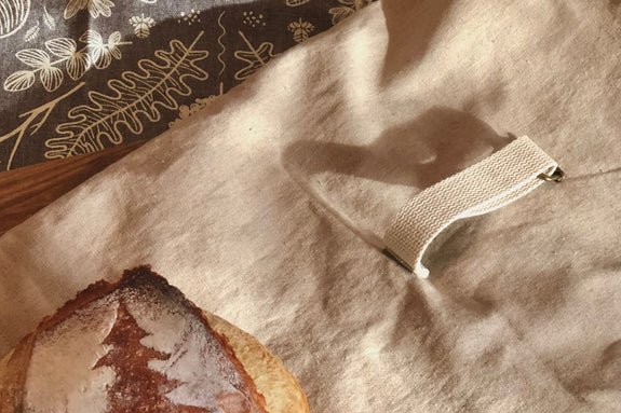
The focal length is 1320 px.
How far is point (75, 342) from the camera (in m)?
0.705
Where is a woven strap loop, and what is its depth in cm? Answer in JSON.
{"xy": [468, 198], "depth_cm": 81.2}
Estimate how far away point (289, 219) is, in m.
0.856
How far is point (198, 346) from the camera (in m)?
0.701
